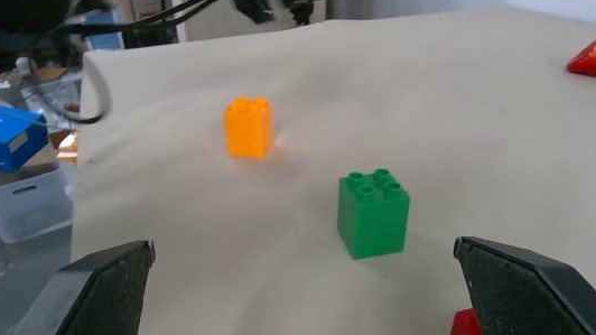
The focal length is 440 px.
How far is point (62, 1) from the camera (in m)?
0.280
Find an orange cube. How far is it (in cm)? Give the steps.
Pixel: (249, 128)
Edges: (248, 98), (248, 157)
Size in the image = 157 − 98 = 59 px
True size ≈ 5.0 cm
Depth = focal length × true size ÷ size in the image = 440 × 5.0 ÷ 59 = 37.3 cm
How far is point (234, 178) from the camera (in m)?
0.345
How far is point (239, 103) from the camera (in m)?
0.364
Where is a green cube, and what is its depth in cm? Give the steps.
Pixel: (373, 213)
Edges: (373, 171), (373, 257)
Size in the image = 257 − 171 = 86 px
True size ≈ 5.0 cm
Depth = focal length × true size ÷ size in the image = 440 × 5.0 ÷ 86 = 25.6 cm
